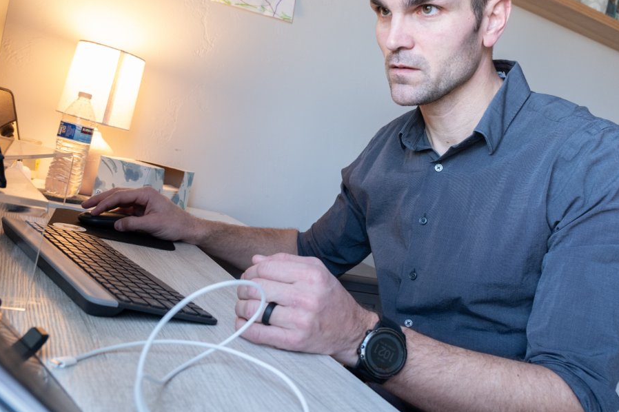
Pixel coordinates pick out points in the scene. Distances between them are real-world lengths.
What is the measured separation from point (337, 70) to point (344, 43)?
94 mm

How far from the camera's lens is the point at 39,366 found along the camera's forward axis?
41 cm

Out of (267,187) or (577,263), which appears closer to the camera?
(577,263)

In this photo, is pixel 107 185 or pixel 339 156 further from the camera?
pixel 339 156

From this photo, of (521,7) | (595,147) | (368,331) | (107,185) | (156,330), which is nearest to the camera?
(156,330)

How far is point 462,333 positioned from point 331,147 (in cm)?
124

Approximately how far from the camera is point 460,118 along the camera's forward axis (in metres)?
1.19

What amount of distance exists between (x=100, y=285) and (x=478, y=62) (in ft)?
2.68

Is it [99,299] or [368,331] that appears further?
[368,331]

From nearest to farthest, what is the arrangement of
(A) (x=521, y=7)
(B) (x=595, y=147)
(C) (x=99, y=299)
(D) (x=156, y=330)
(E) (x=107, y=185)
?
(D) (x=156, y=330), (C) (x=99, y=299), (B) (x=595, y=147), (E) (x=107, y=185), (A) (x=521, y=7)

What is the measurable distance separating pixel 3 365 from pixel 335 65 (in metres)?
1.97

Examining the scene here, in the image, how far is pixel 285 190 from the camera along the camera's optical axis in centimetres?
216

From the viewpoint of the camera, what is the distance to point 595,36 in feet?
8.86

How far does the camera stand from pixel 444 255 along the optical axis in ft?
3.52

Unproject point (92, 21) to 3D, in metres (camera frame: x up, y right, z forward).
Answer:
(0.52, -0.61, 1.80)

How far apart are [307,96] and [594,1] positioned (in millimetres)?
1276

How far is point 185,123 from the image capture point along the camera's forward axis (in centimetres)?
196

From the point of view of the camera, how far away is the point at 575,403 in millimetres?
758

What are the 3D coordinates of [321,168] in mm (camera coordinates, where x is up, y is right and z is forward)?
(129, 41, 2212)

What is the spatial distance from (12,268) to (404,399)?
0.48 metres

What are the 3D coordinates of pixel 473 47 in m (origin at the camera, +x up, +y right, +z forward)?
(0.29, 0.30, 1.19)

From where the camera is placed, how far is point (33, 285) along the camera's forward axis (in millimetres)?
691

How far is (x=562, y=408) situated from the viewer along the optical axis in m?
0.75
